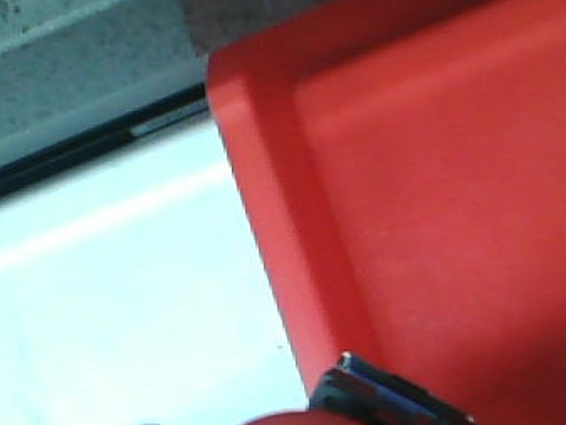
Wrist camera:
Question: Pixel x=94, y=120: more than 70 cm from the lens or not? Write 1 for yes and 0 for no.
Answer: 0

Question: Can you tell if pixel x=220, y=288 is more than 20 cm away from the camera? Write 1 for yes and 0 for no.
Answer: 1

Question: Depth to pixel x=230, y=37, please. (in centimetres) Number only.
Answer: 25.4

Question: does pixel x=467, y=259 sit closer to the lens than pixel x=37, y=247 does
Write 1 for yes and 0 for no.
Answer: 1

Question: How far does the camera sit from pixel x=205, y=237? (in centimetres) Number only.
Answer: 30.0

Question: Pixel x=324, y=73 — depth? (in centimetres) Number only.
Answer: 29.9

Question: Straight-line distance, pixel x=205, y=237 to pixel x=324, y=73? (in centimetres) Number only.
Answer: 7.3

